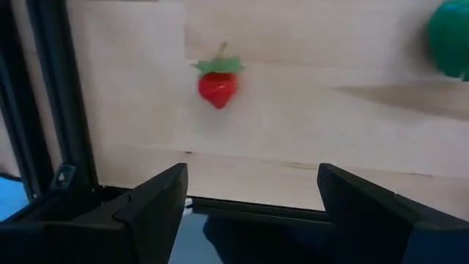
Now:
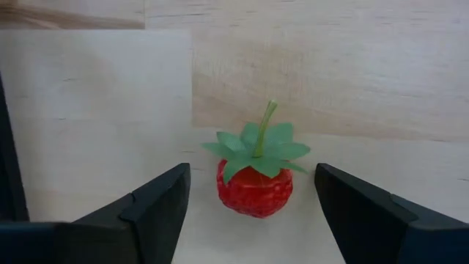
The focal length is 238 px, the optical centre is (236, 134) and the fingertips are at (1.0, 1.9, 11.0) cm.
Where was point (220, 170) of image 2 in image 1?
[198, 78]
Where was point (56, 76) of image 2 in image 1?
[104, 31]
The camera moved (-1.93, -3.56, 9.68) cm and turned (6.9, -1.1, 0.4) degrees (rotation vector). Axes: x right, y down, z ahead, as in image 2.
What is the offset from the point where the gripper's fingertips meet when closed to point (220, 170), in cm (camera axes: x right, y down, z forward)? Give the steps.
Match in image 1: (198, 78)
Lens distortion: small
With the camera's turn undone = (198, 78) rotated by (-6.9, 1.1, -0.4) degrees = (203, 108)
Parallax in y = 108 − 170 = -62 px
Pixels from centre = 108 − 134 = -26 px
Depth = (focal length × move down − pixels from centre × move ahead) ÷ parallax = (238 × (-3.56) − (-26) × 9.68) ÷ (-62) = (-847.28 − (-251.68)) ÷ (-62) = -595.6 ÷ (-62) = 9.6 cm
Right of the camera = (x − centre x) × depth ÷ focal length = (220 − 236) × 9.6 ÷ 238 = -0.6 cm
Down from the camera = (y − centre y) × depth ÷ focal length = (170 − 134) × 9.6 ÷ 238 = 1.5 cm
Offset = (right, down, depth) − fingertips = (-0.6, 1.5, 9.6) − (1.0, 1.9, 11.0) = (-1.6, -0.4, -1.4) cm
Between the fingers? yes
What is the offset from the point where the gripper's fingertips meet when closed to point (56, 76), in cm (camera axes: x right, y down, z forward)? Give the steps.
Match in image 1: (104, 31)
Lens distortion: small
With the camera's turn undone = (104, 31) rotated by (-6.9, 1.1, -0.4) degrees = (115, 65)
Parallax in x = 115 − 56 = 59 px
Pixels from centre = 115 − 236 = -121 px
Depth = (focal length × move right − pixels from centre × move ahead) ÷ parallax = (238 × (-1.93) − (-121) × 9.68) ÷ 59 = (-459.34 − (-1171.28)) ÷ 59 = 711.94 ÷ 59 = 12.1 cm
Right of the camera ≈ -9.3 cm
Down from the camera ≈ -3.0 cm
Offset = (right, down, depth) − fingertips = (-9.3, -3.0, 12.1) − (1.0, 1.9, 11.0) = (-10.3, -4.9, 1.1) cm
Between the fingers? no
